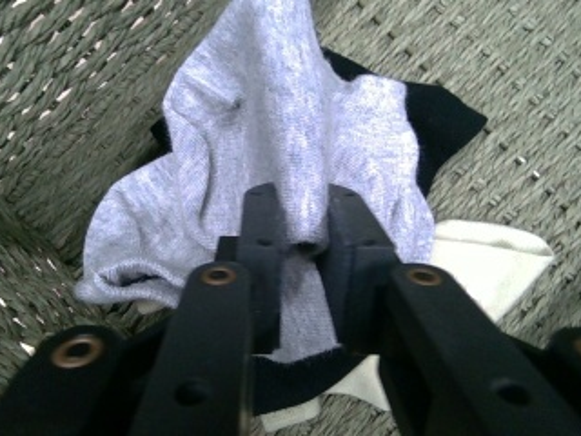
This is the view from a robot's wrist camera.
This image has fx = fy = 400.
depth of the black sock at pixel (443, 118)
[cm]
16.5 cm

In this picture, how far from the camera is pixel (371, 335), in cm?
8.4 cm

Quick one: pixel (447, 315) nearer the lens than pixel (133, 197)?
Yes

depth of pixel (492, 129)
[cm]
18.7 cm

